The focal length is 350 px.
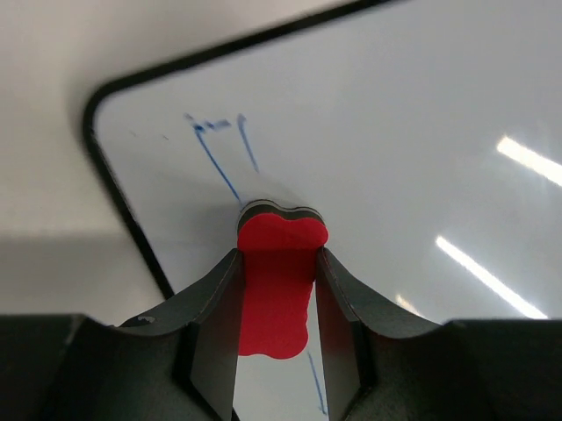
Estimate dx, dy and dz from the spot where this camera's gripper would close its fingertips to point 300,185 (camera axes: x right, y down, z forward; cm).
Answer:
(1.0, -3.1, 0.8)

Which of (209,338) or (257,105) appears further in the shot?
(257,105)

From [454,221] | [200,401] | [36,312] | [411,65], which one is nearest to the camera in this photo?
[200,401]

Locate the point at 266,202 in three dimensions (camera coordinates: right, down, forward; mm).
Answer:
(-7, -6, 152)

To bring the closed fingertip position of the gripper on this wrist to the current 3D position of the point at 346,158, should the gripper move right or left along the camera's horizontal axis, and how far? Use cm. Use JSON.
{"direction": "right", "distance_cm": 3.1}

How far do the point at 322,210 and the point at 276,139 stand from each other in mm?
40

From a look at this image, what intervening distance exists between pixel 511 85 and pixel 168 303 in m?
0.176

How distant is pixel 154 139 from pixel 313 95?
69 millimetres

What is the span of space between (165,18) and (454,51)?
0.124 metres

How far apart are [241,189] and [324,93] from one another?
0.180 ft

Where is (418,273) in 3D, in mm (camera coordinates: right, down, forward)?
(72, 31, 184)

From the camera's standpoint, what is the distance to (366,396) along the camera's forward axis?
0.211 feet

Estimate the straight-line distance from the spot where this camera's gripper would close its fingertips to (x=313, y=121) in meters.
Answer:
0.060

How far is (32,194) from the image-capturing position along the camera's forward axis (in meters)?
0.126

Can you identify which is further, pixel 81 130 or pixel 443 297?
pixel 443 297

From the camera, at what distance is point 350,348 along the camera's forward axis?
6.8 cm

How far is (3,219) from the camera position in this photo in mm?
119

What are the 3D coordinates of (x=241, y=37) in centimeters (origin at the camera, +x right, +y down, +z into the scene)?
(-1.7, -7.1, 13.7)

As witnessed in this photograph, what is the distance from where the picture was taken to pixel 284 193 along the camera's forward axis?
0.157 metres

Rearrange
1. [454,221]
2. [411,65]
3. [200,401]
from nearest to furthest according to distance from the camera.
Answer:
[200,401], [411,65], [454,221]

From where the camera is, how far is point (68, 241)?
13.6 centimetres

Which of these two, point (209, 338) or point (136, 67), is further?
point (136, 67)

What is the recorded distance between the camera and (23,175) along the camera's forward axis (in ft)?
0.408

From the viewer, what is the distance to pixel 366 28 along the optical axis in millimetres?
143

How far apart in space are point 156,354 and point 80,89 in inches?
5.16

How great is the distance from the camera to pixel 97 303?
0.472 ft

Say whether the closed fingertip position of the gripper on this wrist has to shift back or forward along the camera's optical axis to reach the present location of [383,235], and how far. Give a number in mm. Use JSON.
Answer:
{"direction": "forward", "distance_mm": 23}
